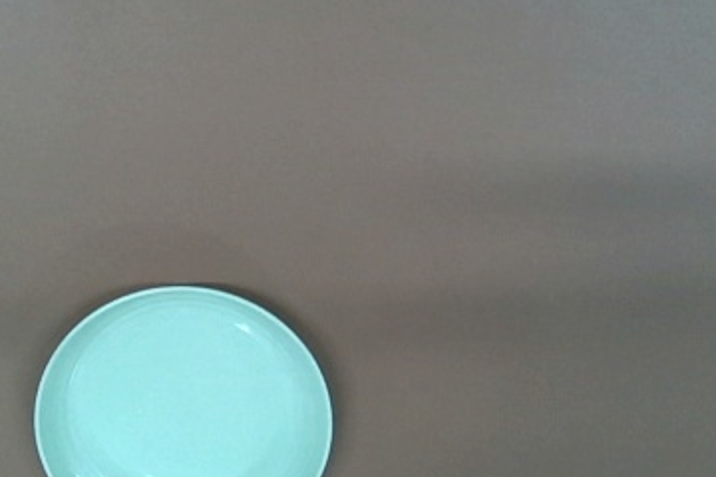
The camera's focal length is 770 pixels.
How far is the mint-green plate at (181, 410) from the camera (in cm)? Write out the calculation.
Physical size ≈ 19.7 cm
Edge pixels: (34, 422), (331, 422)
Size in the image = 331 - 34 = 297 px
Distance = focal length × physical size / size in the image = 770 × 19.7 / 297 = 51.1 cm
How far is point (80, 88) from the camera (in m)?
0.48
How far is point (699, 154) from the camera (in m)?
0.50
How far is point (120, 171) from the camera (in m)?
0.50
